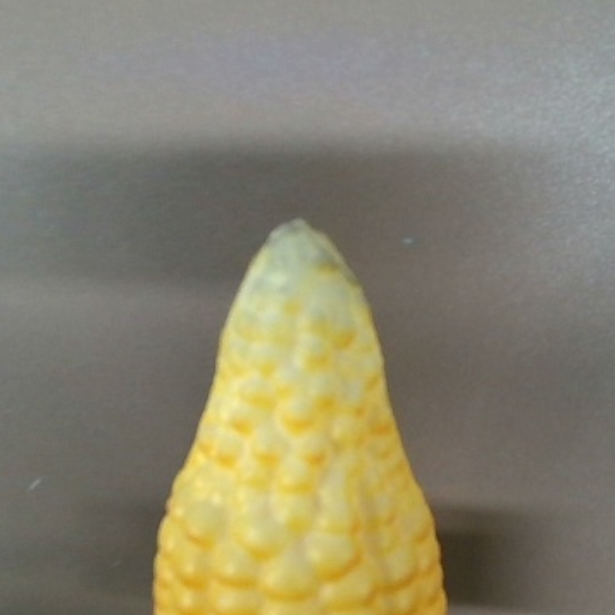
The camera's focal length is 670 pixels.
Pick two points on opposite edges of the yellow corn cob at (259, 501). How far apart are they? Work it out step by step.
Physical span ≈ 3.8 cm
Edge pixels: (167, 504), (422, 496)
Span in pixels = √((422 - 167)² + (504 - 496)²) = 255 px
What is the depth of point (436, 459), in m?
0.169
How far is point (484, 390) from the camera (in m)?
0.163
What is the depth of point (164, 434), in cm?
17.6
